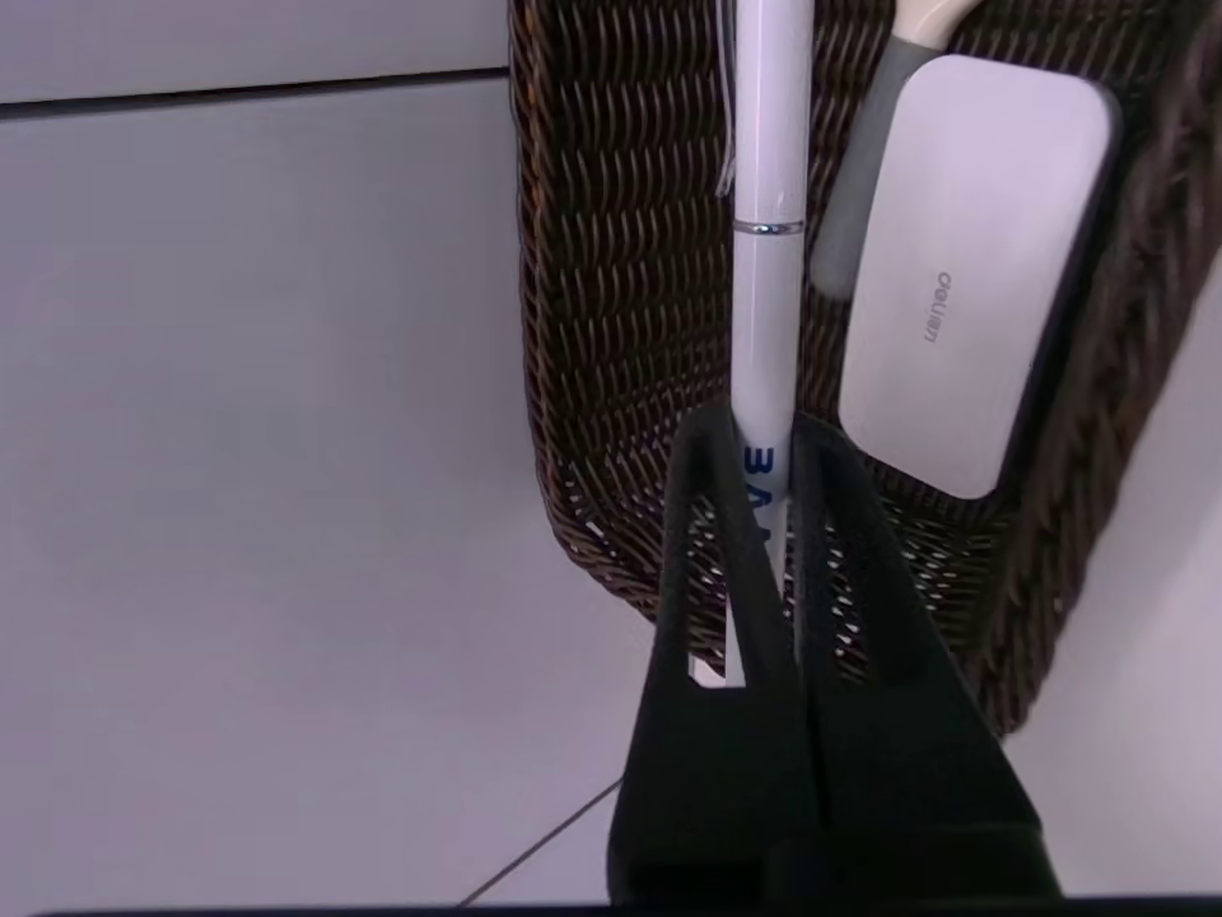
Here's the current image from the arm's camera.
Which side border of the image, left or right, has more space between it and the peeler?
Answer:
Left
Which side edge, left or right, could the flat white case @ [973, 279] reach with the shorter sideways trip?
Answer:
Right
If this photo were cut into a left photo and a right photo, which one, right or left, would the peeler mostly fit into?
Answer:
Right
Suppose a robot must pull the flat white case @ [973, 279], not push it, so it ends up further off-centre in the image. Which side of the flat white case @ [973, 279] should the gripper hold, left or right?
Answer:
Right
